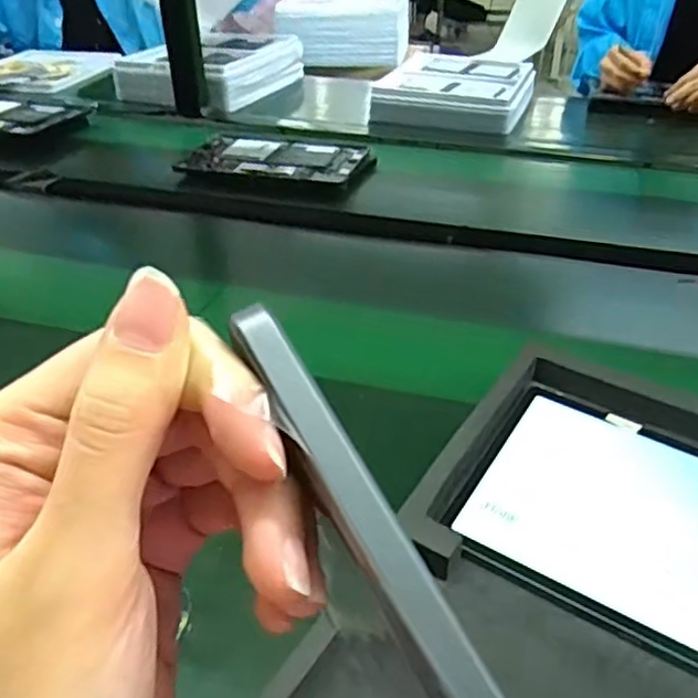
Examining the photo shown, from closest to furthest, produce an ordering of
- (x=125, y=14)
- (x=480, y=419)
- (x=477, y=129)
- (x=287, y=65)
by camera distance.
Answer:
(x=480, y=419) → (x=477, y=129) → (x=287, y=65) → (x=125, y=14)

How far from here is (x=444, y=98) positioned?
49.94 inches

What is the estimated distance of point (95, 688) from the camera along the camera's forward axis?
0.395 feet

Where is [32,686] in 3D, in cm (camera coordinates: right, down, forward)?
(-5.3, 5.7, 11.8)

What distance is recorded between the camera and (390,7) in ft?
6.679

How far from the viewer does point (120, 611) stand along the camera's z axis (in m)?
0.126

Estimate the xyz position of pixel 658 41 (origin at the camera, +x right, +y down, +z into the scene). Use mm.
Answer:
(655, -650, 1494)

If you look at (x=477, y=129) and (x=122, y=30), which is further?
(x=122, y=30)

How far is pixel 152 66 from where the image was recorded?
1426 millimetres

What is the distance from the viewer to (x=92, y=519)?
0.401 feet

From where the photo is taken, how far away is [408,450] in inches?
24.55

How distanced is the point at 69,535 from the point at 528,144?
123.8 centimetres

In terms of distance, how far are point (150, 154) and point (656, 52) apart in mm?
1075

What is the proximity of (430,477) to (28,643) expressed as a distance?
0.368 metres

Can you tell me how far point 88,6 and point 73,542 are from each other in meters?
1.997

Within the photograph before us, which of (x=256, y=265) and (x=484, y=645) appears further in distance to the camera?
(x=256, y=265)

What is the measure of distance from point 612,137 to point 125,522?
4.856 ft

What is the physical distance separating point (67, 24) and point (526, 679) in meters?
1.923

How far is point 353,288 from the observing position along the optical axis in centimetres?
128.4

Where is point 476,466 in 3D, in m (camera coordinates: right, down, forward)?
(0.089, 0.082, 0.491)

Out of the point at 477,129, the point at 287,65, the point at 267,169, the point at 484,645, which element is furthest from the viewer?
the point at 287,65

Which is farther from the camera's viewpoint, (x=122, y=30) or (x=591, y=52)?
(x=122, y=30)

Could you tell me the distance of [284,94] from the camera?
5.144ft
